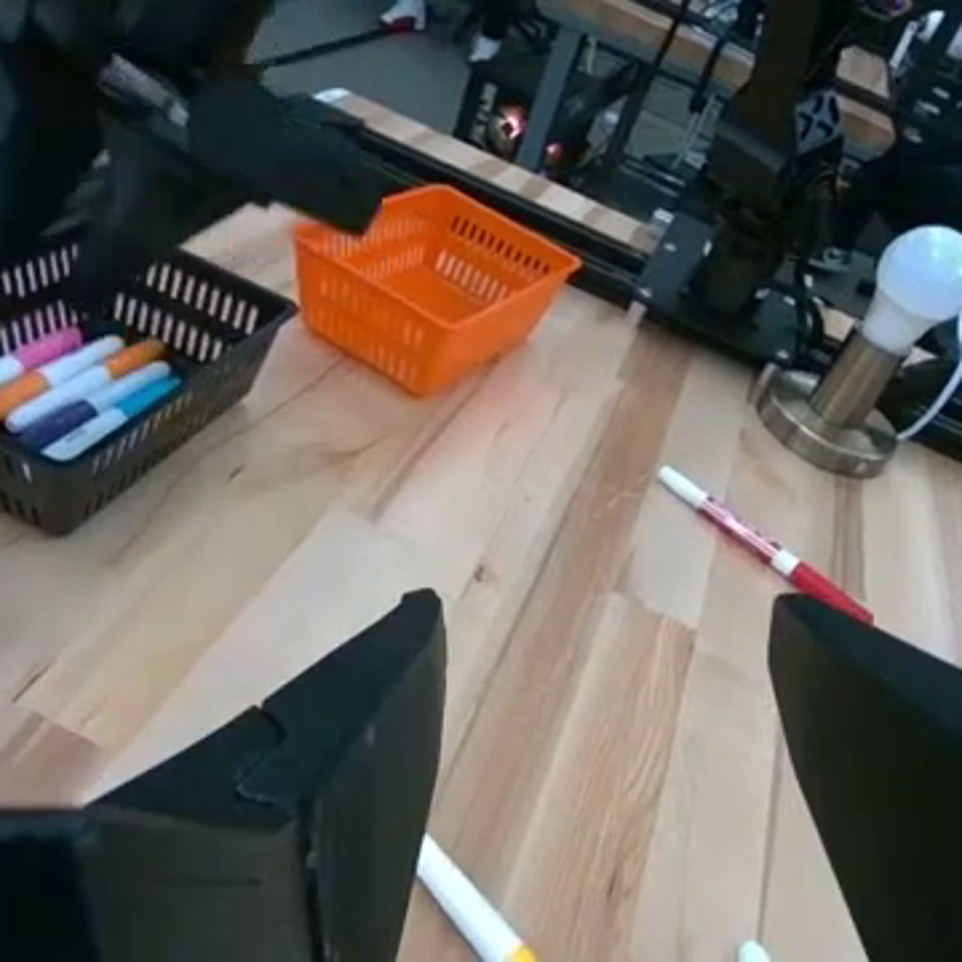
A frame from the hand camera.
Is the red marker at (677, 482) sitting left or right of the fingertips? right
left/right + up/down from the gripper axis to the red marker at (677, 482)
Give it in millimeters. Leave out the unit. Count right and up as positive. [66, -106]
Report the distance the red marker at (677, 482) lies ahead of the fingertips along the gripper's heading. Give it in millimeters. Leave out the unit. 360
